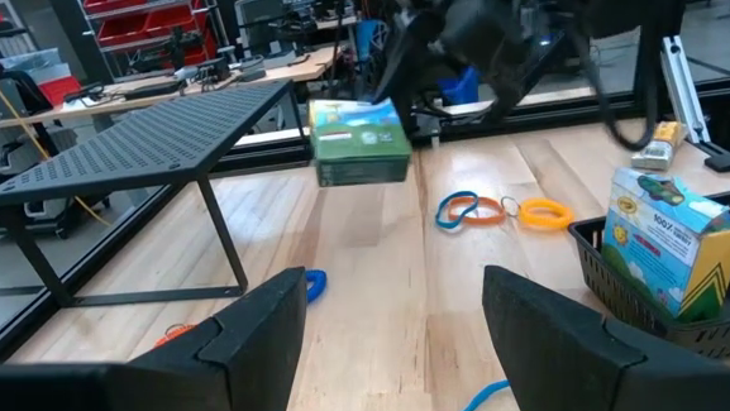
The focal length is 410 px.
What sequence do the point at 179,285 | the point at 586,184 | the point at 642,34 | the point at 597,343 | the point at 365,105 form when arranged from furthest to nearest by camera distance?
1. the point at 642,34
2. the point at 586,184
3. the point at 179,285
4. the point at 365,105
5. the point at 597,343

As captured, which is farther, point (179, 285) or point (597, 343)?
point (179, 285)

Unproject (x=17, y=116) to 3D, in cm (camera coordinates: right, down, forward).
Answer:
(-172.1, -43.7, 199.4)

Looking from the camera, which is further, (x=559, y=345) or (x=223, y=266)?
(x=223, y=266)

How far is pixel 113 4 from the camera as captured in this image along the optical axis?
12.331ft

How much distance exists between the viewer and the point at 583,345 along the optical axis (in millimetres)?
65

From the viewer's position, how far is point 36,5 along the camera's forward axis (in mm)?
3835

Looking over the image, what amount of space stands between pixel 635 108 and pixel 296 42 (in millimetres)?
2129

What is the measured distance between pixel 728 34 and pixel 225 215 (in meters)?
4.785

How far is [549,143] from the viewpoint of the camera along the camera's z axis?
22.71 inches

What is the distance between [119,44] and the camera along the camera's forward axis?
3660mm

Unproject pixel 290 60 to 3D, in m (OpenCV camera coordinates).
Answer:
(-0.379, -0.735, 2.084)

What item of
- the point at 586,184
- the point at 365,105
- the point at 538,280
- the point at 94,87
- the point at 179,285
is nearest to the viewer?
the point at 538,280

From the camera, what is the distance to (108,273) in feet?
1.560

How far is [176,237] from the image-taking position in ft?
1.730

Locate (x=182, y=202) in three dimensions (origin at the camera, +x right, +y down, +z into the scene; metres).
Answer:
(-0.281, -0.004, 0.626)

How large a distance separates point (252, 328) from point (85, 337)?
41.0 centimetres

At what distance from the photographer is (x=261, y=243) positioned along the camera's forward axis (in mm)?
476

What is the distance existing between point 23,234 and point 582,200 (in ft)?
1.860

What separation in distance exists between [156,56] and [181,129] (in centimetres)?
270.2

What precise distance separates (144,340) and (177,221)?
0.240 m

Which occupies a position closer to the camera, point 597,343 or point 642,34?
point 597,343

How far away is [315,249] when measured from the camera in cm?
44.5
